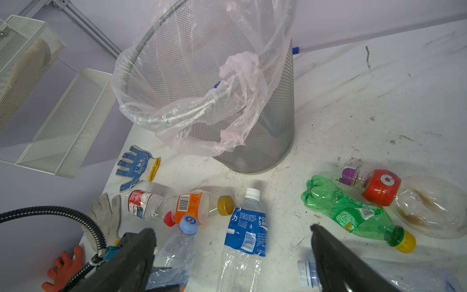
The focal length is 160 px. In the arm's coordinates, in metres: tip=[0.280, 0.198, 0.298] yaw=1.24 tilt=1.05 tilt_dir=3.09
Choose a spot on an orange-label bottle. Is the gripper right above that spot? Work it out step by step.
Orange-label bottle: pixel (194, 204)
Where the gripper would land: (292, 239)
Gap right in the image ≈ -0.200 m
Gap up in the image ≈ 0.068 m
Image right, in the arm's axes = (cos(yaw), sin(yaw)) = (cos(1.24), sin(1.24)) = (0.325, 0.946)
Image up, in the arm's axes = (-sin(yaw), cos(yaw)) = (-0.946, 0.325)
Move = gap right · image right + gap up · image up = -0.200 · (0.325, 0.946) + 0.068 · (-0.946, 0.325) = (-0.129, -0.167) m
Goal = tip + move = (0.280, 0.198) + (-0.129, -0.167) = (0.151, 0.031) m
Distance to move = √((-0.129)² + (-0.167)²) = 0.211 m
Lined up (within 0.02 m)? 0.211 ≥ 0.02, so no
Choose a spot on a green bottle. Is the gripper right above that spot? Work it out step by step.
Green bottle: pixel (348, 212)
Where the gripper would land: (292, 239)
Gap right in the image ≈ 0.101 m
Gap up in the image ≈ 0.036 m
Image right, in the arm's axes = (cos(yaw), sin(yaw)) = (cos(1.24), sin(1.24)) = (0.325, 0.946)
Image up, in the arm's axes = (-sin(yaw), cos(yaw)) = (-0.946, 0.325)
Move = gap right · image right + gap up · image up = 0.101 · (0.325, 0.946) + 0.036 · (-0.946, 0.325) = (-0.001, 0.107) m
Goal = tip + move = (0.280, 0.198) + (-0.001, 0.107) = (0.279, 0.305) m
Distance to move = √((-0.001)² + 0.107²) = 0.107 m
Lined up (within 0.02 m)? 0.107 ≥ 0.02, so no
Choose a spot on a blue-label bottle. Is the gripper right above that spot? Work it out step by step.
Blue-label bottle: pixel (248, 233)
Where the gripper would land: (292, 239)
Gap right in the image ≈ -0.070 m
Gap up in the image ≈ 0.010 m
Image right, in the arm's axes = (cos(yaw), sin(yaw)) = (cos(1.24), sin(1.24)) = (0.325, 0.946)
Image up, in the arm's axes = (-sin(yaw), cos(yaw)) = (-0.946, 0.325)
Move = gap right · image right + gap up · image up = -0.070 · (0.325, 0.946) + 0.010 · (-0.946, 0.325) = (-0.032, -0.063) m
Goal = tip + move = (0.280, 0.198) + (-0.032, -0.063) = (0.248, 0.135) m
Distance to move = √((-0.032)² + (-0.063)²) = 0.071 m
Lined up (within 0.02 m)? 0.071 ≥ 0.02, so no
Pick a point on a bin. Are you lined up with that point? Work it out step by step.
Bin: pixel (252, 113)
Where the gripper would land: (292, 239)
Gap right in the image ≈ 0.007 m (measured in the arm's xy plane; from this camera angle, the point appears left of the landing spot)
Gap up in the image ≈ 0.112 m
Image right, in the arm's axes = (cos(yaw), sin(yaw)) = (cos(1.24), sin(1.24)) = (0.325, 0.946)
Image up, in the arm's axes = (-sin(yaw), cos(yaw)) = (-0.946, 0.325)
Move = gap right · image right + gap up · image up = 0.007 · (0.325, 0.946) + 0.112 · (-0.946, 0.325) = (-0.104, 0.043) m
Goal = tip + move = (0.280, 0.198) + (-0.104, 0.043) = (0.176, 0.241) m
Distance to move = √((-0.104)² + 0.043²) = 0.113 m
Lined up (within 0.02 m)? 0.113 ≥ 0.02, so no
